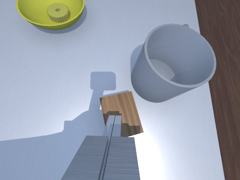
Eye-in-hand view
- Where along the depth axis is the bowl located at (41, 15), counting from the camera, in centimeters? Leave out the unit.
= 22
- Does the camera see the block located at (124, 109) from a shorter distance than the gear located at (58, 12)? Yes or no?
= yes
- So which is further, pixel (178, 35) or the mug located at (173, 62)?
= mug located at (173, 62)
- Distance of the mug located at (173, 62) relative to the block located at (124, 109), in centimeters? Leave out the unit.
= 13
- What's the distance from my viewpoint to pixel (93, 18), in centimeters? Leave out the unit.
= 24
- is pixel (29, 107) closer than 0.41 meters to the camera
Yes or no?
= yes
